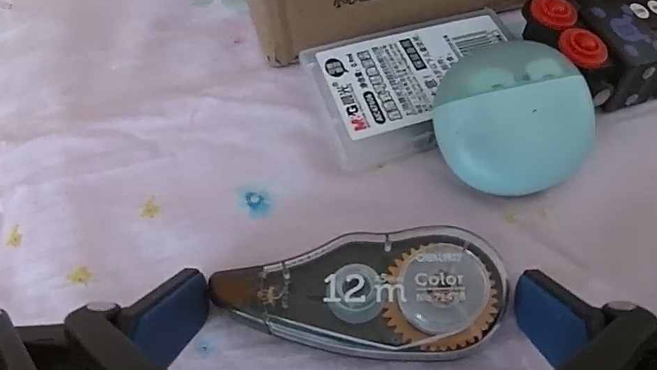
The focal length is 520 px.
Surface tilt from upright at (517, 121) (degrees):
57°
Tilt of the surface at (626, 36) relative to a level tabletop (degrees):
2°
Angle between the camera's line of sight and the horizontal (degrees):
57°
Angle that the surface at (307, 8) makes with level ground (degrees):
90°
